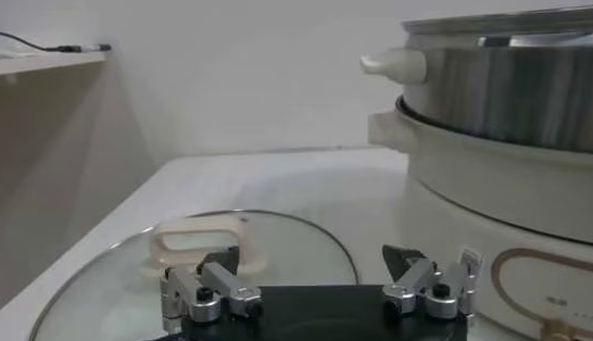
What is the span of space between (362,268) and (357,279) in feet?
0.053

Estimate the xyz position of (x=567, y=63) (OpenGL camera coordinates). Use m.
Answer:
(0.140, 0.055, -0.186)

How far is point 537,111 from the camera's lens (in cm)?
20.1

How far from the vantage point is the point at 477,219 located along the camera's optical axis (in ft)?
0.826

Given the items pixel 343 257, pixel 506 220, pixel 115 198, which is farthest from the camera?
pixel 115 198

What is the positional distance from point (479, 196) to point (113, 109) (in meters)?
0.680

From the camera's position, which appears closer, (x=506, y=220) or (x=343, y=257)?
(x=506, y=220)

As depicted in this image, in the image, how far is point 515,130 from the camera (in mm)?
211

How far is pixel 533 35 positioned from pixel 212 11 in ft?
1.799

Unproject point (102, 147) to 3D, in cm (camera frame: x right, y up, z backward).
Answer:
(-40.1, 4.8, -73.0)

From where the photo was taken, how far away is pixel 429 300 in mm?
152

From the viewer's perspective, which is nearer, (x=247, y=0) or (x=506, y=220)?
(x=506, y=220)

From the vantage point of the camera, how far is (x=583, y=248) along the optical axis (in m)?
0.210

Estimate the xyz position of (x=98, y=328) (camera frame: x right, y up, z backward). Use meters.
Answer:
(-0.168, -0.134, -0.298)

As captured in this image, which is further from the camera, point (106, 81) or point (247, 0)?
point (106, 81)

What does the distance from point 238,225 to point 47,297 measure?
20.6 cm

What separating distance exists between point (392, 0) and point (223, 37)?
297 mm

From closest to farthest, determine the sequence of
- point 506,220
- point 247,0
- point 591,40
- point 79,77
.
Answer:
1. point 591,40
2. point 506,220
3. point 247,0
4. point 79,77

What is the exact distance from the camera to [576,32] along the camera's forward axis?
181mm

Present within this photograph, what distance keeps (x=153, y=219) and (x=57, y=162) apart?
0.431 metres

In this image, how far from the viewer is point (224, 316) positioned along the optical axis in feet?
0.494

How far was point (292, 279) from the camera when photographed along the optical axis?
0.337m

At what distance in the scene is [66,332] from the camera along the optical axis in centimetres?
29.5
